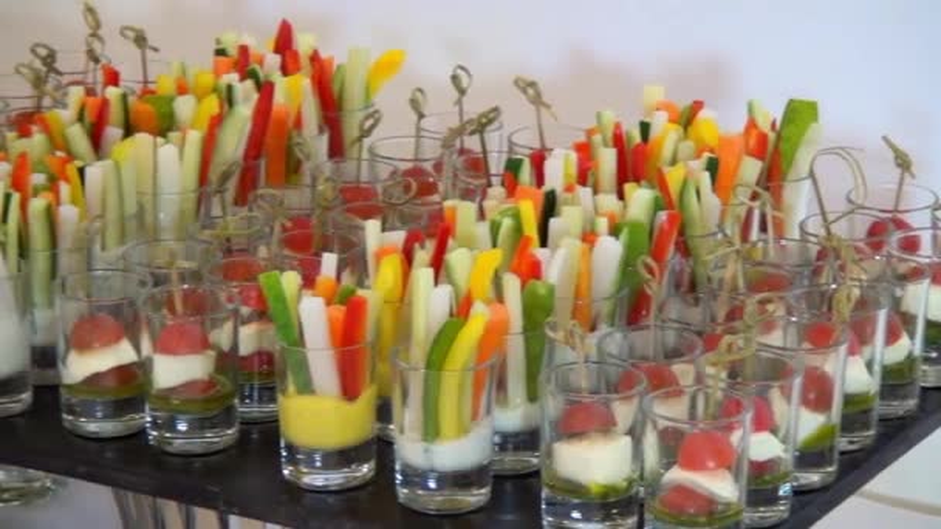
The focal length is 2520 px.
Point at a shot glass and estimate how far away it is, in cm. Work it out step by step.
Position in the image: (906, 322)
Edges: (896, 416), (915, 229)
Span in the image = sqrt((915 - 896)^2 + (416 - 229)^2) = 188 px
Physical span: about 7.9 cm
Distance from the camera = focal length * physical span / span in the image = 2520 * 7.9 / 188 = 105.9 cm
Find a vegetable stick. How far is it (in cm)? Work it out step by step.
Position in the image: (319, 345)
Edges: (308, 296), (328, 395)
Span in the image = sqrt((328 - 308)^2 + (395 - 296)^2) = 101 px
Physical span: about 3.9 cm
Distance from the camera = focal length * physical span / span in the image = 2520 * 3.9 / 101 = 97.3 cm
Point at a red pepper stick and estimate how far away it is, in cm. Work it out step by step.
Position in the image: (254, 144)
Edges: (240, 204), (270, 81)
Span in the image = sqrt((270 - 240)^2 + (204 - 81)^2) = 127 px
Physical span: about 5.9 cm
Distance from the camera = focal length * physical span / span in the image = 2520 * 5.9 / 127 = 117.1 cm
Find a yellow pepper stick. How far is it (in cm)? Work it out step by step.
Position in the image: (458, 378)
Edges: (444, 440), (475, 313)
Span in the image = sqrt((475 - 444)^2 + (440 - 313)^2) = 131 px
Physical span: about 5.0 cm
Distance from the camera = focal length * physical span / span in the image = 2520 * 5.0 / 131 = 96.2 cm
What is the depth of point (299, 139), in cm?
116.8
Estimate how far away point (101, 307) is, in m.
1.038
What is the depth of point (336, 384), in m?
0.984
